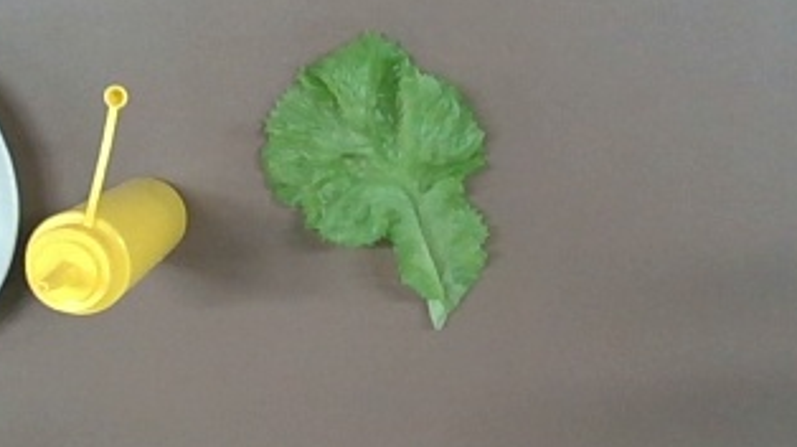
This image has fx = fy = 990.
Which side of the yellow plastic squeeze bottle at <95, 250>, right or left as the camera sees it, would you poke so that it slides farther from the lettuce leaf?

right

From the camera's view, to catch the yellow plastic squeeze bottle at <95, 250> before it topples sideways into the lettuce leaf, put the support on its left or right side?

right

